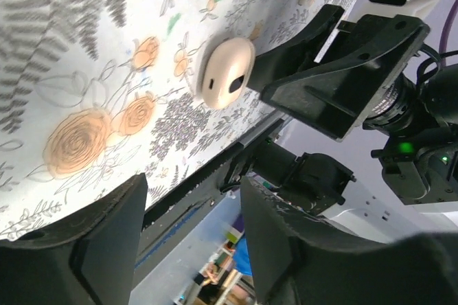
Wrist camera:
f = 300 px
the floral cloth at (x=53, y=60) sideways distance from gripper - left 5.3 cm
estimated depth of the floral cloth - 11.3 cm
